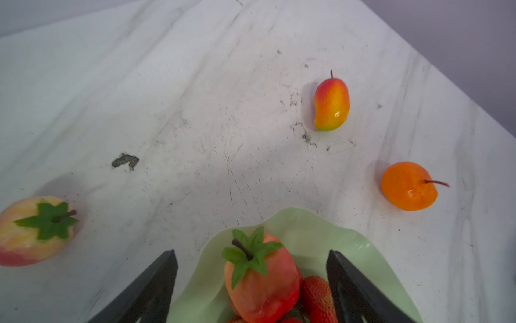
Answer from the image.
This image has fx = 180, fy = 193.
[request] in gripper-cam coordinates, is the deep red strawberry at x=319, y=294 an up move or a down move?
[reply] Down
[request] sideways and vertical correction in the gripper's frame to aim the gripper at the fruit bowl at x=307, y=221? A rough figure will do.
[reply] 53 mm to the right, then 43 mm down
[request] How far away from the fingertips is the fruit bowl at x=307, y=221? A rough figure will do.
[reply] 99 mm
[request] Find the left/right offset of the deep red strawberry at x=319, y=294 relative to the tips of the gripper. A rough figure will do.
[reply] 60 mm to the right
